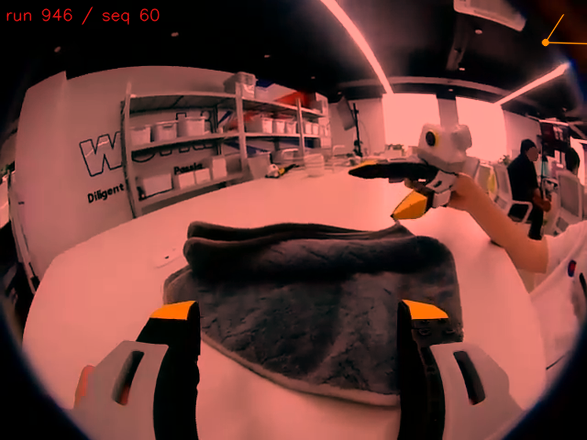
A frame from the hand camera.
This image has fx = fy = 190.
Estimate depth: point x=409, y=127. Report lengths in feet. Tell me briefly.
15.1 feet, roughly.
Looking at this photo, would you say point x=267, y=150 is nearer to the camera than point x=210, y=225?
No
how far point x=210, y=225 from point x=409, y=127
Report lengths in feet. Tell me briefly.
Looks like 20.3 feet.
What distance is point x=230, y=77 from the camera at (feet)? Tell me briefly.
Approximately 7.2 feet.
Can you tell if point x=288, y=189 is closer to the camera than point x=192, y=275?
No
